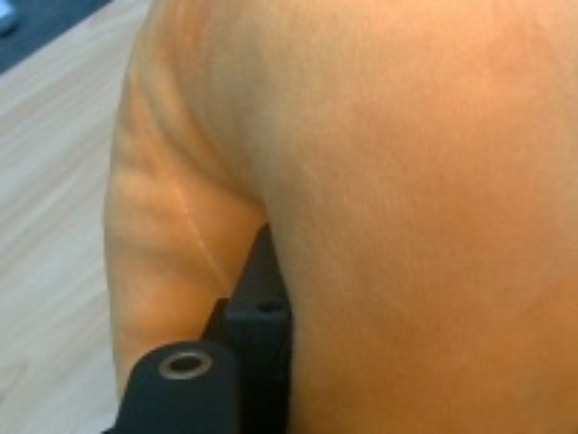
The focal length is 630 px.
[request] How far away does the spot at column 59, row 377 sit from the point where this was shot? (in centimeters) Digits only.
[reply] 32.4
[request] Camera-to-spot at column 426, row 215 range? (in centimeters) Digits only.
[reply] 7.0
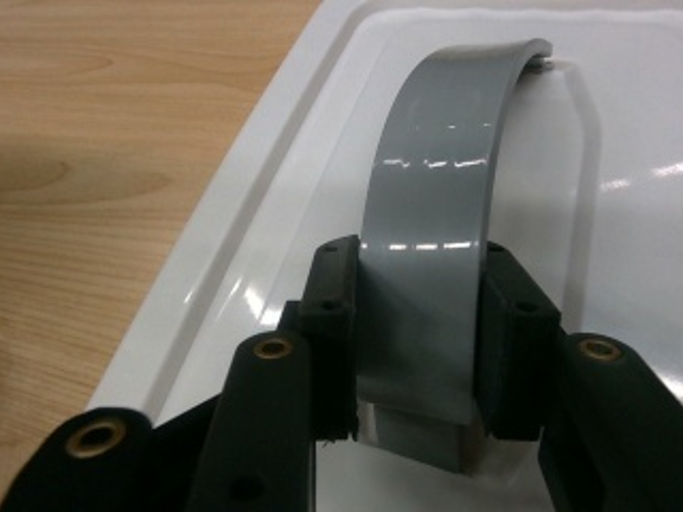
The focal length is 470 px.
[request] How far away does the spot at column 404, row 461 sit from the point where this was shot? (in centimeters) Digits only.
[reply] 9.5
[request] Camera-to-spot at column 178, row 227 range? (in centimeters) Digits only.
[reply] 16.3
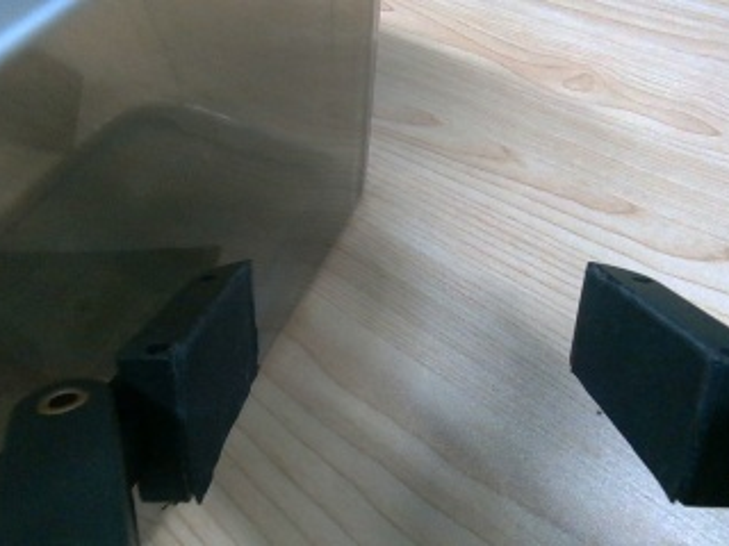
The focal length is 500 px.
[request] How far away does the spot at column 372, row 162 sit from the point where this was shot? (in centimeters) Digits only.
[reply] 19.6
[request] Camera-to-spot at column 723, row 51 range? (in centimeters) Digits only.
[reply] 22.4
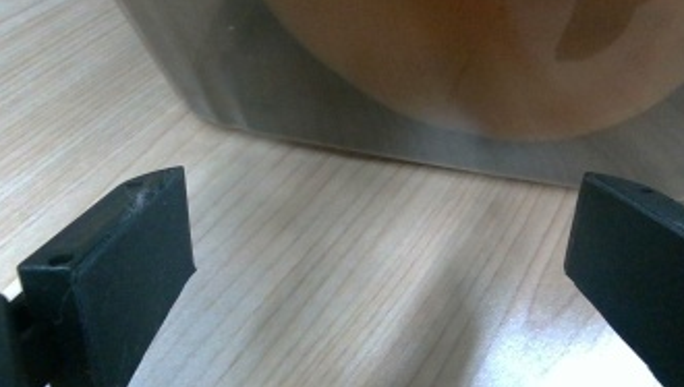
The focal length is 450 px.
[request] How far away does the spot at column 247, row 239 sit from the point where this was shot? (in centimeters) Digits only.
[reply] 13.6
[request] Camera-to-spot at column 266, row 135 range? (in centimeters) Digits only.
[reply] 14.9
